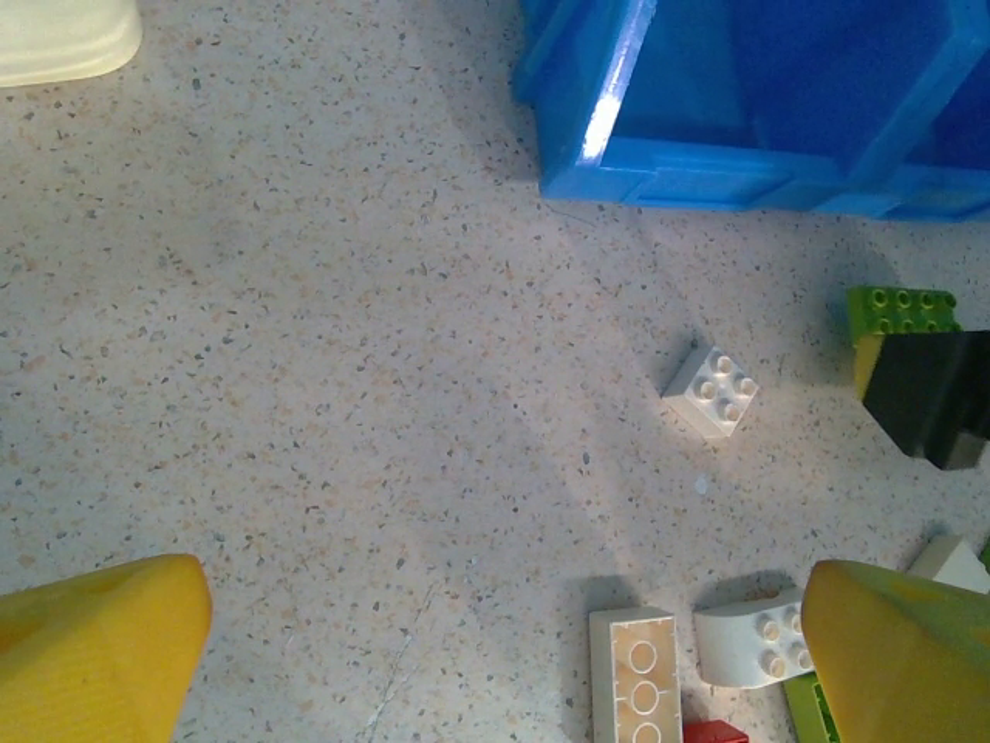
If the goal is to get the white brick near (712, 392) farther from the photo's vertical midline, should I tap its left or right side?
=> left
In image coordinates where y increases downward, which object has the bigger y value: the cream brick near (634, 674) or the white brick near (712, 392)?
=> the cream brick
